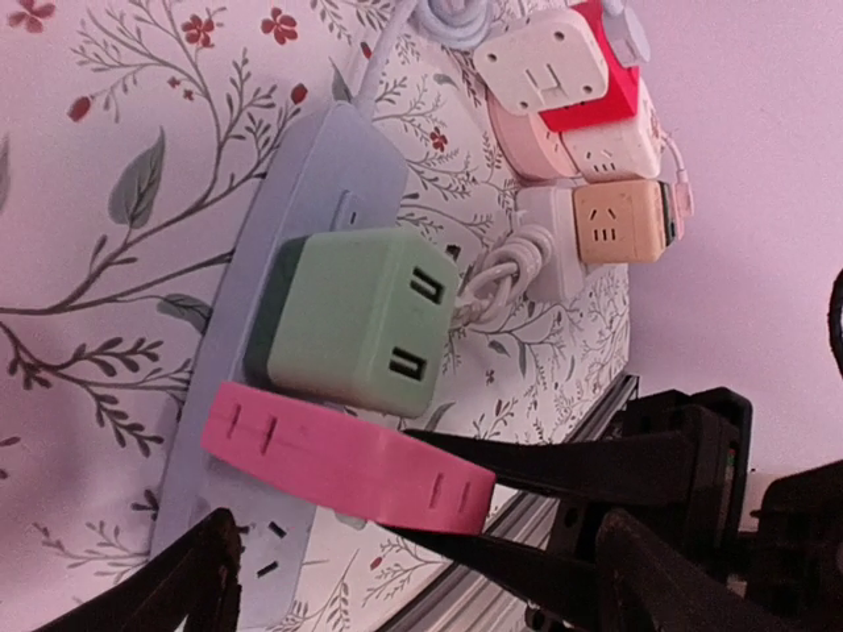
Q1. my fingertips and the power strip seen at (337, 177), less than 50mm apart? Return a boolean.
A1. False

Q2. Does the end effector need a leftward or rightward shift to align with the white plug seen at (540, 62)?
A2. right

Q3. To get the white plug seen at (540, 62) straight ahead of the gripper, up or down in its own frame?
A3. up

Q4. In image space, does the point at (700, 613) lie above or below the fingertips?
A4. Below

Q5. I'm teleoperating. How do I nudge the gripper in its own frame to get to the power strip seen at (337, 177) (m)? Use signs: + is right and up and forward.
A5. [-0.026, 0.068, 0.080]

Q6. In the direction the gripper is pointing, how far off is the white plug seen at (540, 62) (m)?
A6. 0.177

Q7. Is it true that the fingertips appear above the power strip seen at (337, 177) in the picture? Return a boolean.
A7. False

